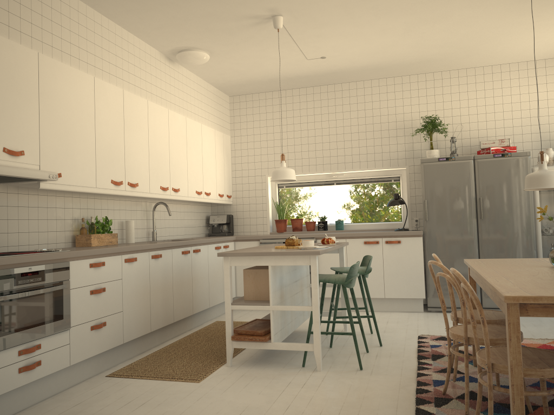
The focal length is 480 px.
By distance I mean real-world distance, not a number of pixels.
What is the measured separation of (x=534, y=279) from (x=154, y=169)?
140 inches

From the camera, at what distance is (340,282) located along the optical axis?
11.6 feet

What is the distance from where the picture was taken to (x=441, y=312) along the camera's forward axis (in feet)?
17.9

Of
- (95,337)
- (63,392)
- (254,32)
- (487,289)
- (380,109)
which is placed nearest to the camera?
(487,289)

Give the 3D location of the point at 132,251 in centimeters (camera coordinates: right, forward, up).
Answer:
(-119, 396, -39)

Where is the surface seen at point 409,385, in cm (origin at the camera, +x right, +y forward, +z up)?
(85, 309, -117)

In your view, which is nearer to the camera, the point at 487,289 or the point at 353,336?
the point at 487,289

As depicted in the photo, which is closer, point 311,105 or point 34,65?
point 34,65

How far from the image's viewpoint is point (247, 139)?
669 cm

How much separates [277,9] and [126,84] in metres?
1.52

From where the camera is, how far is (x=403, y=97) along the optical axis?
6097 mm

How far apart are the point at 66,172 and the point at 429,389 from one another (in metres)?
2.92

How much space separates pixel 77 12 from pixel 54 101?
2.69ft

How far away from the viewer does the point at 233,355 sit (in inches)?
155

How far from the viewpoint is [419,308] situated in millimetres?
5484

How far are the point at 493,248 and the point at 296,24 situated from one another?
3189mm

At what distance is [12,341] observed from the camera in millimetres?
2740

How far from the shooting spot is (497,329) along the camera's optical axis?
2.73 meters

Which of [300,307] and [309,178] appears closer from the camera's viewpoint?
[300,307]

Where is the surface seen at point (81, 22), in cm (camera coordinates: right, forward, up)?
(-156, 382, 144)

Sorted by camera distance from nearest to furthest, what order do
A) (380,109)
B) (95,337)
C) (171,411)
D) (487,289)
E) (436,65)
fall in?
(487,289) < (171,411) < (95,337) < (436,65) < (380,109)

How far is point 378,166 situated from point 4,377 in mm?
4716

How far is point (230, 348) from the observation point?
3623mm
